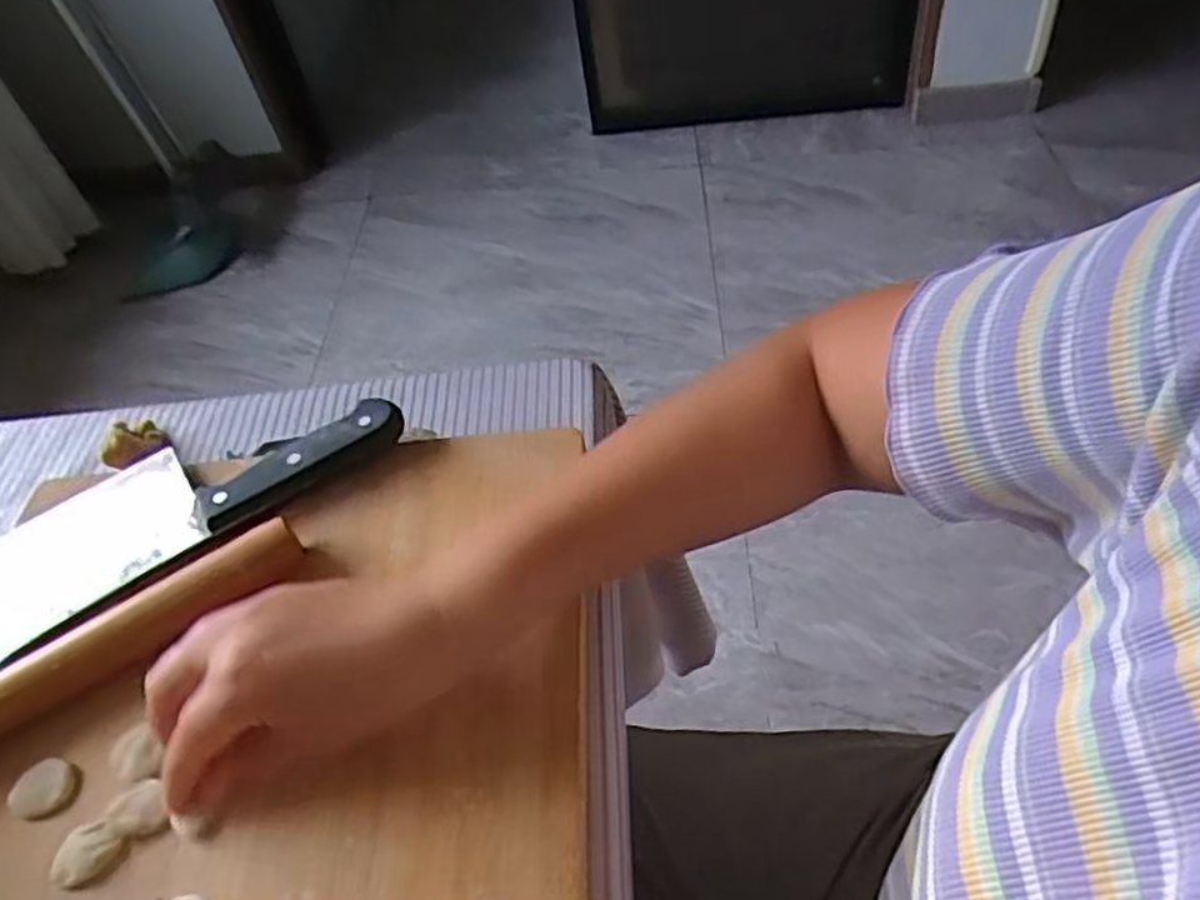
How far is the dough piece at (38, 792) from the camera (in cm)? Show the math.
Edge pixels: (10, 789), (78, 789)
Real size ≈ 2.9 cm
Apparent size = 78 − 10 = 68 px
Focal length ≈ 840 px
Distance = focal length × real size ÷ apparent size = 840 × 2.9 ÷ 68 = 35.8 cm
